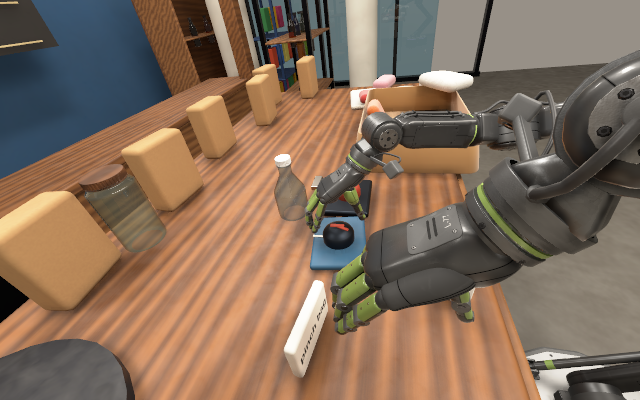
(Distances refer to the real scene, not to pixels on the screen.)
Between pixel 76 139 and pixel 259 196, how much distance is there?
8.773ft

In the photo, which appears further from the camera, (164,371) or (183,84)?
(183,84)

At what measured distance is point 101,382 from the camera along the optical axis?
437 mm

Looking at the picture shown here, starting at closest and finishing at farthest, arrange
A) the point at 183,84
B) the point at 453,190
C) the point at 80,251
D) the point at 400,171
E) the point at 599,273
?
the point at 400,171, the point at 80,251, the point at 453,190, the point at 599,273, the point at 183,84

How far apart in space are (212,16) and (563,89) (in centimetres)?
426.2

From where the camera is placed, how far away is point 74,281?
0.595 m

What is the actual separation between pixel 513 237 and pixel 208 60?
398.6 centimetres

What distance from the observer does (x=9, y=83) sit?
6.694 feet

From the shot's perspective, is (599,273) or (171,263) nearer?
(171,263)

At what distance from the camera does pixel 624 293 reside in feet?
4.199

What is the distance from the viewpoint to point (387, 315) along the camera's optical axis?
504 millimetres

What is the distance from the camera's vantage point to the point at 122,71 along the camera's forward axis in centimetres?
289.4

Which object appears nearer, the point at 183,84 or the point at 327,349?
the point at 327,349

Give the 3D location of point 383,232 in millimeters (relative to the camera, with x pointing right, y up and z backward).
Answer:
(55, -28, -234)

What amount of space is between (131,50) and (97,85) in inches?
25.00

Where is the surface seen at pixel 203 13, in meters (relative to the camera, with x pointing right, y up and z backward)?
(-1.416, 2.267, -3.265)

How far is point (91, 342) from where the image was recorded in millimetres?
504

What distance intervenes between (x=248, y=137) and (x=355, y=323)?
47.59 inches

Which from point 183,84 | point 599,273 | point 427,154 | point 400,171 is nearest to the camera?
point 400,171

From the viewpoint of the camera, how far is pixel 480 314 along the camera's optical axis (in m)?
0.484

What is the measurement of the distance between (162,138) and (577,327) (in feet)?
5.941

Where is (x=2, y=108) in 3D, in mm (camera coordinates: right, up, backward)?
(-2374, 684, -2008)

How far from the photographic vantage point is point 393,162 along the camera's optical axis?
1.498 ft
